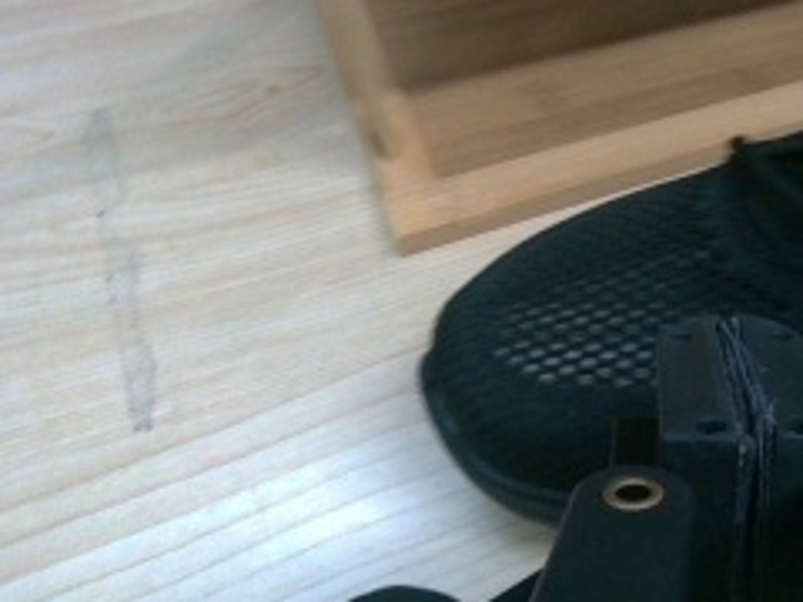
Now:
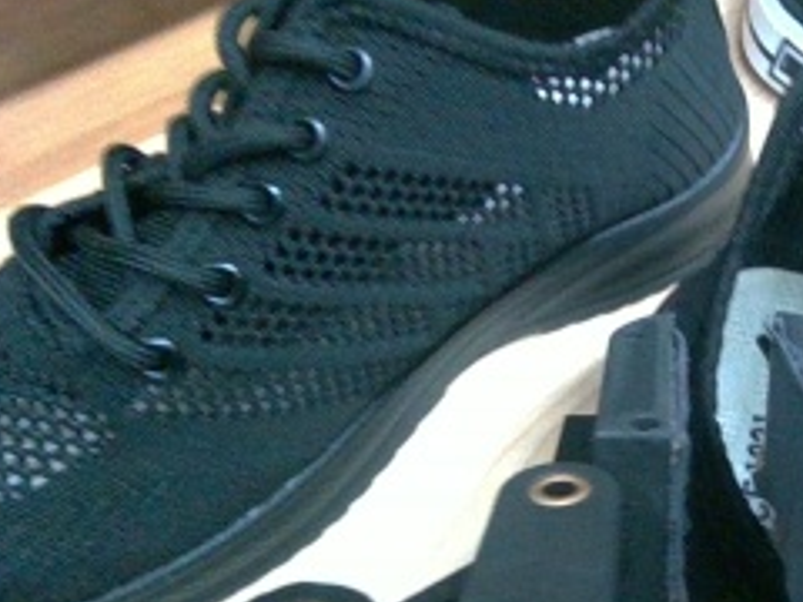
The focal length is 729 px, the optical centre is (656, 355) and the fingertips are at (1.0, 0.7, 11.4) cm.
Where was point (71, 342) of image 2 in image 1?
[796, 257]
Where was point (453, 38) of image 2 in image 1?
out of view
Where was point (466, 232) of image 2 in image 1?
out of view
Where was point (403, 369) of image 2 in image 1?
out of view
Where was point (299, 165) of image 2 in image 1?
out of view
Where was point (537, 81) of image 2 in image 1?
out of view
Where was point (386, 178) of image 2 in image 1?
out of view
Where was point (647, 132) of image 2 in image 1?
out of view
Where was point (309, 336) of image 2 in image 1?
out of view
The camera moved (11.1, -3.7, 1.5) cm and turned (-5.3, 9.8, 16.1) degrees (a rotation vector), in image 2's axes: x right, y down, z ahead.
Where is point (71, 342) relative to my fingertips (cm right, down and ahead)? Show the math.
In image 1: (796, 257)
Lens distortion: small
Without the rotation = (796, 257) rotated by (5.3, -9.8, -16.1) degrees = (630, 172)
Parallax in x = 630 - 71 = 559 px
Pixels from centre = 630 - 656 = -26 px
Depth = (focal length * move right - pixels from centre * move ahead) / parallax = (729 * 11.1 - (-26) * 1.5) / 559 = (8091.9 - (-39)) / 559 = 8130.9 / 559 = 14.5 cm
Right of the camera: about -11.8 cm
Down from the camera: about -0.3 cm
From the fingertips = (right, down, depth) - fingertips = (-11.8, -0.3, 14.5) - (1.0, 0.7, 11.4) = (-12.8, -1.0, 3.1) cm
Between the fingers? no
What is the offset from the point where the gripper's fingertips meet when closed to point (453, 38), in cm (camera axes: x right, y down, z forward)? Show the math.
In image 1: out of view, so can't triangulate
Estimated depth: about 14.7 cm
Right of the camera = (x - centre x) * depth / focal length = (453 - 656) * 14.7 / 729 = -4.1 cm
Down from the camera = (y - centre y) * depth / focal length = (38 - 355) * 14.7 / 729 = -6.4 cm
From the fingertips = (right, down, depth) - fingertips = (-4.1, -6.4, 14.7) - (1.0, 0.7, 11.4) = (-5.1, -7.1, 3.3) cm
Between the fingers? no
